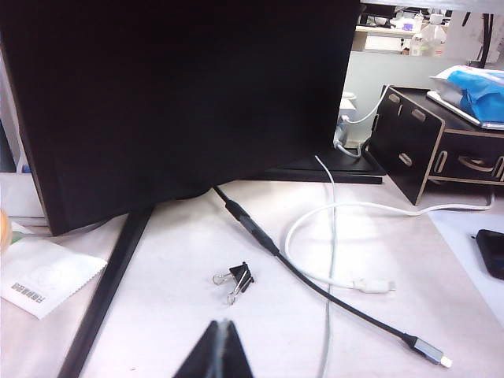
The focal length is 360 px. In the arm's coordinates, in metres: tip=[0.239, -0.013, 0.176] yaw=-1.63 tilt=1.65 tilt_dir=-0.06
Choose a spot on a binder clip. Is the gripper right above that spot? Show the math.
Binder clip: pixel (242, 276)
Going straight down, the gripper lands: below the image
Gap right in the image ≈ 0.003 m
Gap up in the image ≈ 0.188 m
Image right, in the arm's axes = (cos(yaw), sin(yaw)) = (cos(-1.63), sin(-1.63)) = (-0.059, -0.998)
Image up, in the arm's axes = (-sin(yaw), cos(yaw)) = (0.998, -0.059)
Move = gap right × image right + gap up × image up = 0.003 × (-0.059, -0.998) + 0.188 × (0.998, -0.059) = (0.187, -0.014) m
Goal = tip + move = (0.239, -0.013) + (0.187, -0.014) = (0.426, -0.027) m
Distance to move = √(0.187² + (-0.014)²) = 0.188 m
Lined up (within 0.02 m)? 0.188 ≥ 0.02, so no
